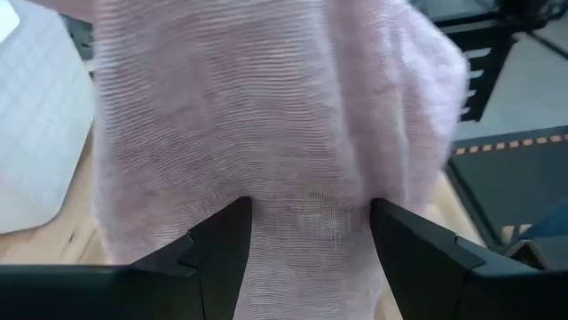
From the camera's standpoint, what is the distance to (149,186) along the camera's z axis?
116 mm

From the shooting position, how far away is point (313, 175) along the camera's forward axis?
0.361 ft

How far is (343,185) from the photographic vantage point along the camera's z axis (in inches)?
4.36

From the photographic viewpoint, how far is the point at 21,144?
0.274 m

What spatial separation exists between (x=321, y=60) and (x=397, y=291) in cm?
7.9

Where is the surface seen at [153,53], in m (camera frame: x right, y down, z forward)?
(-0.046, -0.038, 0.099)

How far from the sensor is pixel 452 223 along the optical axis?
0.899 feet

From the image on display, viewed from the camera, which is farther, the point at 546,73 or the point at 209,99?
the point at 546,73

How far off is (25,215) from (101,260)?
0.352 feet

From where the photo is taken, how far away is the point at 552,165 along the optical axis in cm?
126.0

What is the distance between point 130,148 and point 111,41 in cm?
3.8

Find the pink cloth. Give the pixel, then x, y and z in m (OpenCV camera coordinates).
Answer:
(302,160), at (0.006, -0.001, 0.108)

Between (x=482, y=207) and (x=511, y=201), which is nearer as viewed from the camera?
(x=482, y=207)

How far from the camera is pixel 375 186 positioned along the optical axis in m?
0.114

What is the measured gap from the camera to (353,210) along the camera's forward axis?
0.375 ft

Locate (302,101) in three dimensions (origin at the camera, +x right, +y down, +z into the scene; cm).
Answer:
(0.5, -2.1, 10.1)

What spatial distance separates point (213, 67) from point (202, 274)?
0.230 feet

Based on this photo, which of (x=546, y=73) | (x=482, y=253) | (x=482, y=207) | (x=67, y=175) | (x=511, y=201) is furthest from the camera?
(x=546, y=73)
